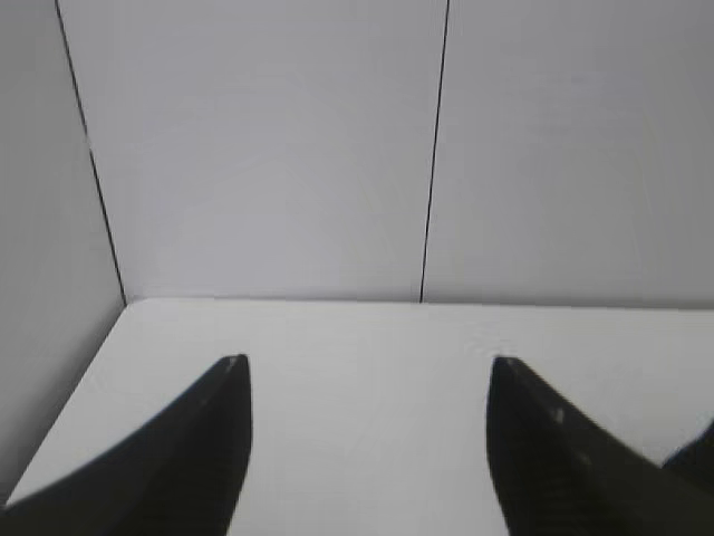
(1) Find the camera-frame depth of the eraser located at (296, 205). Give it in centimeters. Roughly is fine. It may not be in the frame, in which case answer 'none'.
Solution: none
